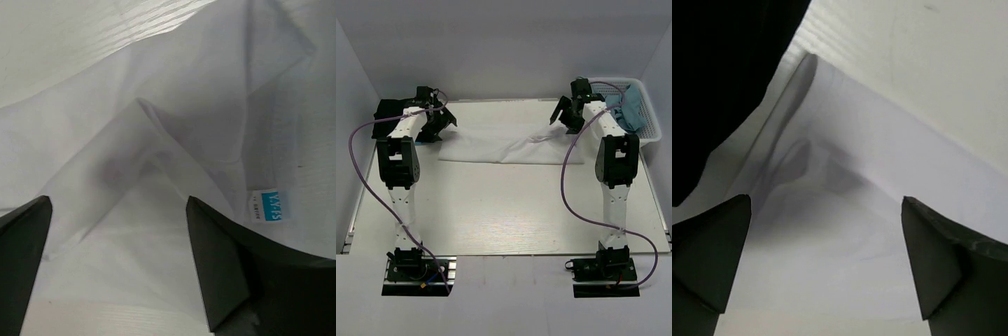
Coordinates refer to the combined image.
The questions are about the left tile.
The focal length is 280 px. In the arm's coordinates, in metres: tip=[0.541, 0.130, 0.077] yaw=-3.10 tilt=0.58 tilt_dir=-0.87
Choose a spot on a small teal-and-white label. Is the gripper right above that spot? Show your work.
Small teal-and-white label: pixel (271, 206)
Where the gripper would land: (151, 164)
Offset right in the image ≈ 0.083 m
Offset up in the image ≈ -0.017 m
Image right, in the arm's axes = (cos(yaw), sin(yaw)) = (cos(-3.10), sin(-3.10)) = (-0.999, -0.042)
Image up, in the arm's axes = (-sin(yaw), cos(yaw)) = (0.042, -0.999)
Move = offset right × image right + offset up × image up = 0.083 × (-0.999, -0.042) + (-0.017) × (0.042, -0.999) = (-0.084, 0.013) m
Target = tip + move = (0.541, 0.130) + (-0.084, 0.013) = (0.457, 0.143) m
Distance to move = √((-0.084)² + 0.013²) = 0.085 m
Lined up (within 0.02 m)? 0.085 ≥ 0.02, so no
